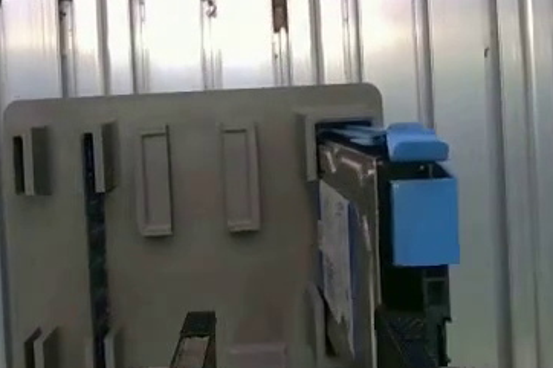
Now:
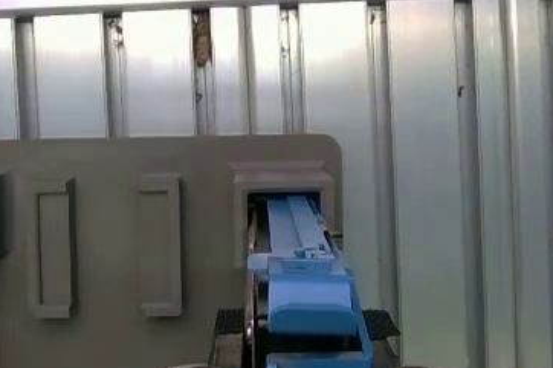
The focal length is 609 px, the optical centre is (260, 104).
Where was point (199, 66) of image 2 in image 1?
[275, 31]
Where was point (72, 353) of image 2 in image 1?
[177, 262]
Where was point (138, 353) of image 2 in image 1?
[230, 262]
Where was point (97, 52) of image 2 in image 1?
[196, 20]
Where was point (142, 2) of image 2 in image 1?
out of view
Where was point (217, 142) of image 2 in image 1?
[289, 91]
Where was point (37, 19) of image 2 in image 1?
out of view
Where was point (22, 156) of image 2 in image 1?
[133, 106]
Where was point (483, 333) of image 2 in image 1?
[507, 248]
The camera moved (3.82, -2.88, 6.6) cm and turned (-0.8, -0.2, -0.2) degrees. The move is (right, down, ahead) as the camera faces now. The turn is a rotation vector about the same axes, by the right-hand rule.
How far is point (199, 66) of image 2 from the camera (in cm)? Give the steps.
Same point in image 1: (275, 31)
Lens distortion: small
Corrected for the turn = (275, 31) rotated by (0.8, 0.2, 0.2) degrees = (277, 22)
Parallax in x = 277 − 199 = 78 px
Pixels from centre = 277 − 260 = 17 px
Depth = (focal length × move right − pixels from centre × move ahead) / parallax = (609 × 3.82 − 17 × 6.6) / 78 = (2326.38 − 112.2) / 78 = 2214.18 / 78 = 28.4 cm
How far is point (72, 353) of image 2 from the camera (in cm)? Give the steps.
Same point in image 1: (177, 262)
Lens distortion: small
Corrected for the turn = (177, 262) rotated by (0.8, 0.2, 0.2) degrees = (179, 253)
Parallax in x = 179 − 72 = 107 px
Pixels from centre = 179 − 260 = -81 px
Depth = (focal length × move right − pixels from centre × move ahead) / parallax = (609 × 3.82 − (-81) × 6.6) / 107 = (2326.38 − (-534.6)) / 107 = 2860.98 / 107 = 26.7 cm
